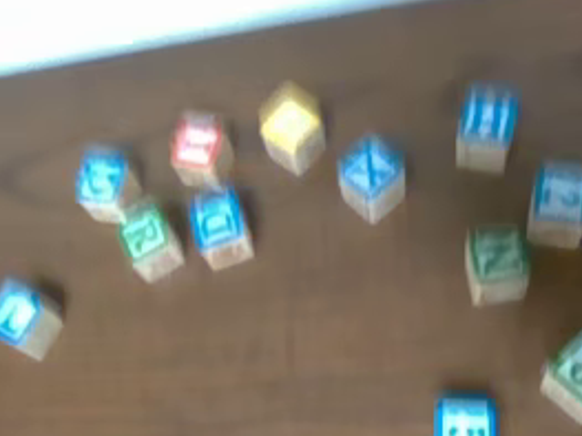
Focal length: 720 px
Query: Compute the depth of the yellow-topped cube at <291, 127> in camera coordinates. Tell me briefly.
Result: Looks like 0.47 metres.
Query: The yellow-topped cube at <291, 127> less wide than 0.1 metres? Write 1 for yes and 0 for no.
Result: 1
